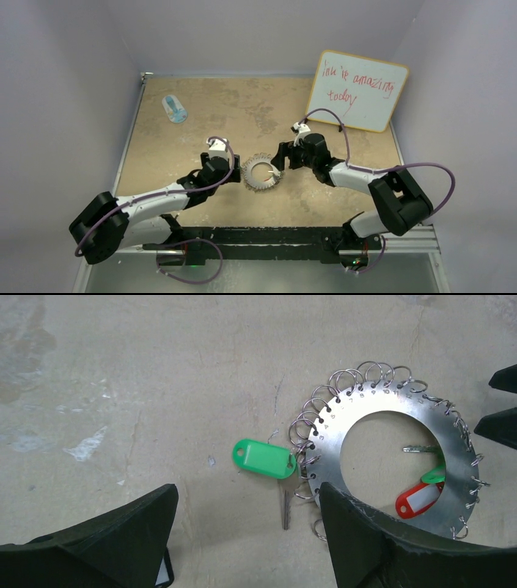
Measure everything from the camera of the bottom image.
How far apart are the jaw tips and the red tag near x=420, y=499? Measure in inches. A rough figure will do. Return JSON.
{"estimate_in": 6}
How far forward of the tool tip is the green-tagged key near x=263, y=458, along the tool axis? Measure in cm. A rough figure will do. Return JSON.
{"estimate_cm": 4}
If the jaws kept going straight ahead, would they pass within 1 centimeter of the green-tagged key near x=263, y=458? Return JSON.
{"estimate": false}
